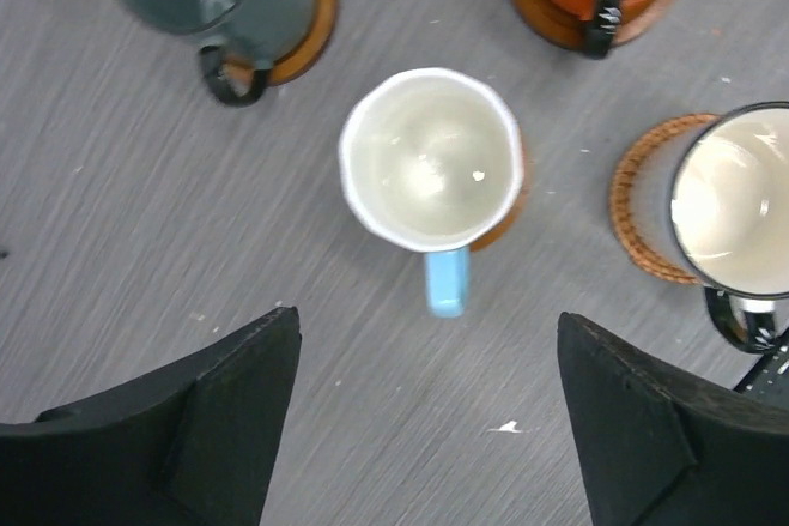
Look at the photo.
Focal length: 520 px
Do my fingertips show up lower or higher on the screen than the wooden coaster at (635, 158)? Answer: lower
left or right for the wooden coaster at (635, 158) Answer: right
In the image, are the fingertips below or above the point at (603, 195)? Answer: below
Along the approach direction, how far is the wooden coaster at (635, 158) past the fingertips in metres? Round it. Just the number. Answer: 0.18
